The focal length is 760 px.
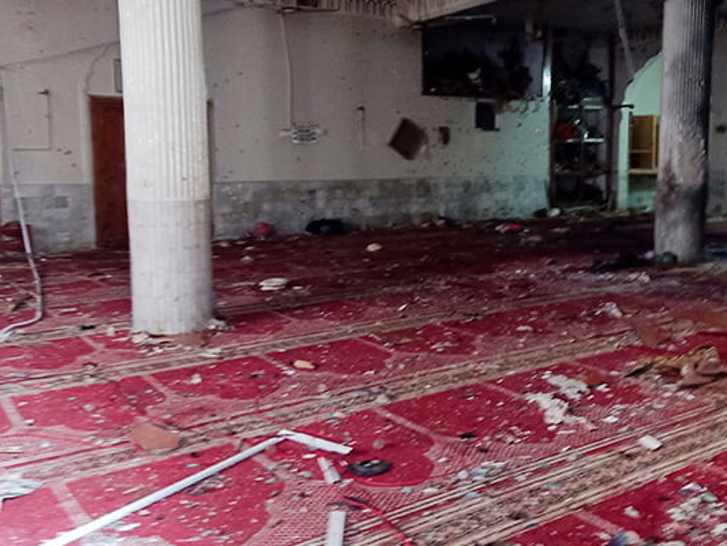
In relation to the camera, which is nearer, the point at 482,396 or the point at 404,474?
the point at 404,474

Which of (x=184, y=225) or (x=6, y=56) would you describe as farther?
(x=6, y=56)

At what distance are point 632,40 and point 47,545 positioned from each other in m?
15.4

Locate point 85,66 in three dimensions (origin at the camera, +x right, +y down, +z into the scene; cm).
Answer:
(-366, -273, 1026)

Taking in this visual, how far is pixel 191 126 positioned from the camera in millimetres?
5518

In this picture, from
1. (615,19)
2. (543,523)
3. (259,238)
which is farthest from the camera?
(615,19)

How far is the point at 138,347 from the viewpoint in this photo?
5292 millimetres

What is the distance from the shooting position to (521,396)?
413 centimetres

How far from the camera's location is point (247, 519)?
2.79m

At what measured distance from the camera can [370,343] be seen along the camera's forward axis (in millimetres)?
5353

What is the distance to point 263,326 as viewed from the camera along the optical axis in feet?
19.2

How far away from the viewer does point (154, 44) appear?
5350 millimetres

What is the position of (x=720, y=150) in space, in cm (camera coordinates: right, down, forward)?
(682, -233, 1420)

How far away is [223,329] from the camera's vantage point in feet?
18.8

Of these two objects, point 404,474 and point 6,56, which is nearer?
point 404,474

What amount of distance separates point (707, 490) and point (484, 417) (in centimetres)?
118

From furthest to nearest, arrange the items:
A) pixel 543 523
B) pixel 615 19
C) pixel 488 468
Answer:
pixel 615 19 > pixel 488 468 > pixel 543 523

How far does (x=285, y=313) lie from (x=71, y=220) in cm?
524

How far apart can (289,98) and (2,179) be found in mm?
4242

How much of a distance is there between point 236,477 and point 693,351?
9.75 feet

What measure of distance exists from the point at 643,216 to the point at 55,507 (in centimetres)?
1340

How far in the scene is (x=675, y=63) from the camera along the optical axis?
830 centimetres

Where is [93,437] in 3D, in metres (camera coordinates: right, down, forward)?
(-1.27, 0.78, 3.66)
